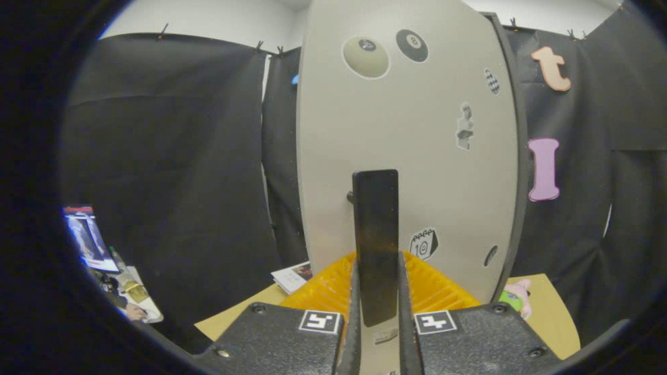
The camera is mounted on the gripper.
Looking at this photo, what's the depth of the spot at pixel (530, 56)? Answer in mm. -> About 502 mm
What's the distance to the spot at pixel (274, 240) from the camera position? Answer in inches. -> About 51.8 in
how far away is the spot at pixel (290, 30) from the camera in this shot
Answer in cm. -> About 141.5 cm
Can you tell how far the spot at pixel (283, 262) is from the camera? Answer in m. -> About 1.338 m
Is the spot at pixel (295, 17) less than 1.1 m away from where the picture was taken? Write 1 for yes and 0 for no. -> 0
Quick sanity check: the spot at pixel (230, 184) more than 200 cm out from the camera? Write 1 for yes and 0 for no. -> 0
